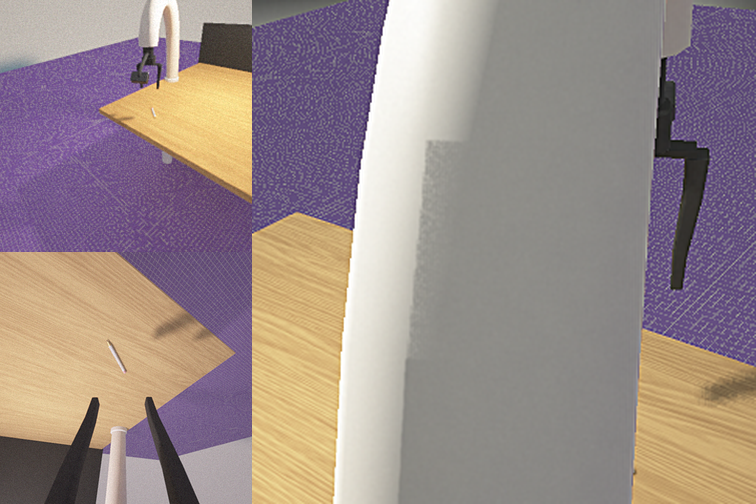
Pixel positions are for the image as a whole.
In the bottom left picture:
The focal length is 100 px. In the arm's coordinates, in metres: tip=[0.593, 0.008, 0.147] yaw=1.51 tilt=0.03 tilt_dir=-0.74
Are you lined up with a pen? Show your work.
Pen: at (116, 357)
Going straight down, the gripper lands at: (123, 353)
Gap right in the picture: about -0.018 m
Gap up in the picture: about -0.007 m
Picture right, in the arm's axes = (cos(yaw), sin(yaw)) = (cos(1.51), sin(1.51)) = (0.061, 0.998)
Picture up, in the arm's axes = (-sin(yaw), cos(yaw)) = (-0.998, 0.061)
Move = gap right * picture right + gap up * picture up = -0.018 * (0.061, 0.998) + (-0.007) * (-0.998, 0.061) = (0.006, -0.018) m
Goal = tip + move = (0.593, 0.008) + (0.006, -0.018) = (0.599, -0.010) m
Distance to move = sqrt(0.006^2 + (-0.018)^2) = 0.019 m
Lined up (within 0.02 m)? 0.019 < 0.02, so yes
